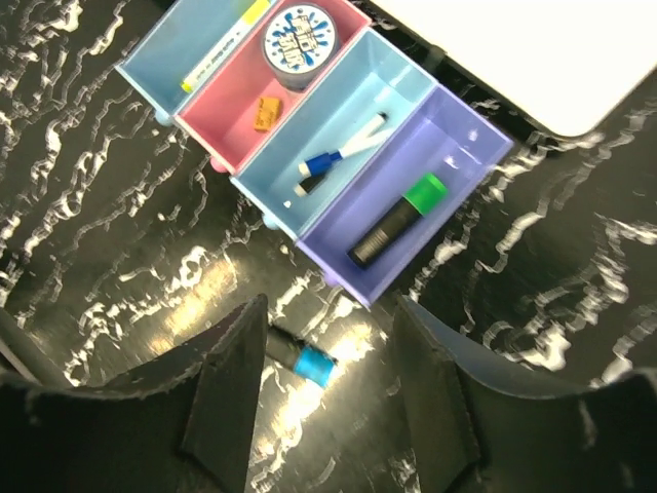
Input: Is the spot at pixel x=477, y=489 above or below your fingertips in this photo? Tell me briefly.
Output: In the photo, the spot at pixel x=477, y=489 is below the fingertips.
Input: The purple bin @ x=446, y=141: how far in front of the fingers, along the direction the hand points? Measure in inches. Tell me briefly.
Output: Approx. 9 inches.
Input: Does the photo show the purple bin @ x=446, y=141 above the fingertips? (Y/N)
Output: Y.
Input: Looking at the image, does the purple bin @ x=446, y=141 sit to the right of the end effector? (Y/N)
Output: Y
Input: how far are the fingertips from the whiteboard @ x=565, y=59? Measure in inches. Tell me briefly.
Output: About 12 inches.
